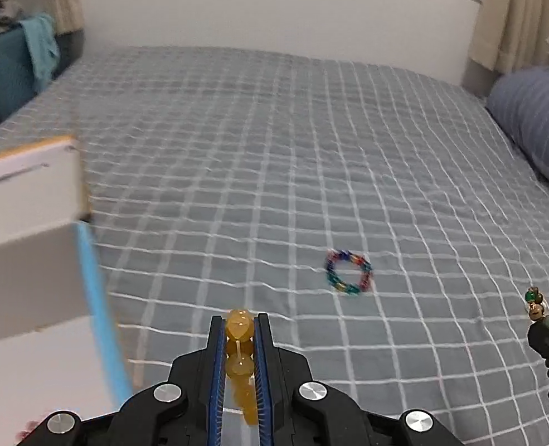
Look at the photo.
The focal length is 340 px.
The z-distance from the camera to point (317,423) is 6.7 cm.
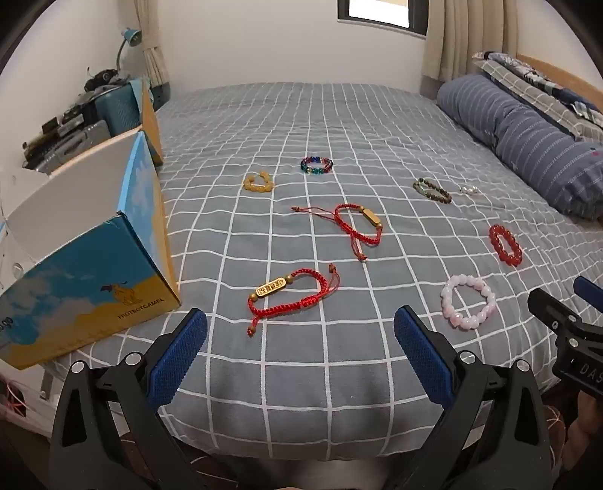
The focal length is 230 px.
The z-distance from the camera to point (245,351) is 17.0 cm.
